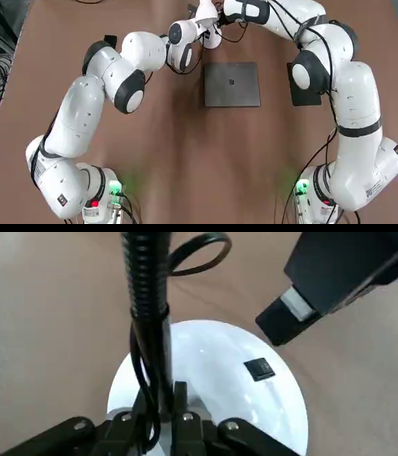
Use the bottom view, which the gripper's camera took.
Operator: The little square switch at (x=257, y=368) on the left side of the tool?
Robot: no
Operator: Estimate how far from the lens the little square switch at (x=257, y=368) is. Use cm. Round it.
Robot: 20 centimetres
